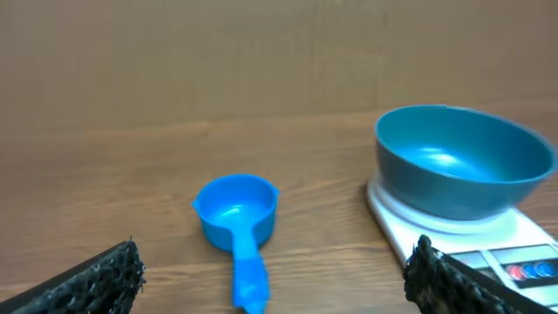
Roughly how much farther back than the white scale at (488, 240) is the empty bright blue bowl at (458, 160)? Tell me briefly.
Answer: 0.087 metres farther.
depth from camera for the brown cardboard wall at (261, 60)
Tell me briefly.
Answer: Roughly 0.559 metres.
Depth of the spot at (197, 28) minus depth of the spot at (366, 293)? Answer in a sentence.
Answer: It's 0.260 metres farther away.
Tell me if the spot at (336, 65) is beyond 1 metre from the camera. Reply YES or NO.
Answer: NO
Which sits further from the lens, the spot at (319, 91) or the spot at (64, 196)? Tell me briefly.
Answer: Looks like the spot at (319, 91).
